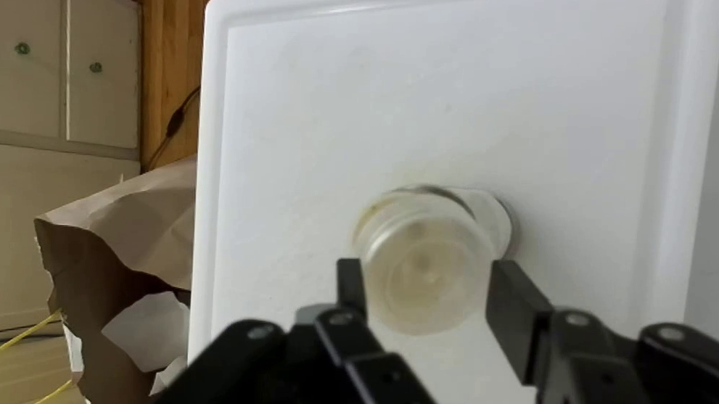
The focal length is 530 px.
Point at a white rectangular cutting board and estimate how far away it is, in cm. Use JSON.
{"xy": [518, 86], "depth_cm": 26.2}
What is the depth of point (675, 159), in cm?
23.1
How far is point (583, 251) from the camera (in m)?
0.250
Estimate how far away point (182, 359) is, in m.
0.632
